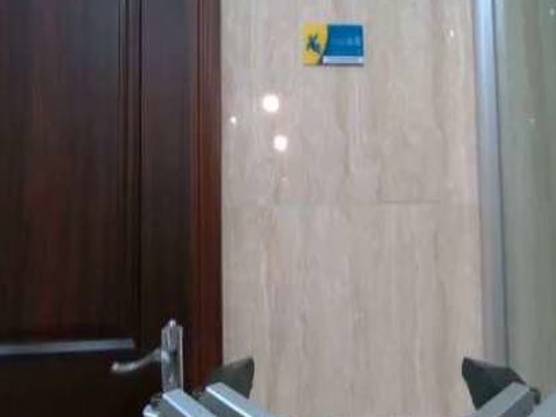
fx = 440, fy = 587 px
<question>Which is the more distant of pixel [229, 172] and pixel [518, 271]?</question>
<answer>My answer is pixel [229, 172].</answer>
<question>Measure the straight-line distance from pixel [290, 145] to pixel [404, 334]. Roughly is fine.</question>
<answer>Roughly 0.35 metres.</answer>
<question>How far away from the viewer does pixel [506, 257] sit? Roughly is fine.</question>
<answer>0.76 metres.</answer>
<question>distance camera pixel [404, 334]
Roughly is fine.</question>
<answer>Roughly 0.81 metres.</answer>
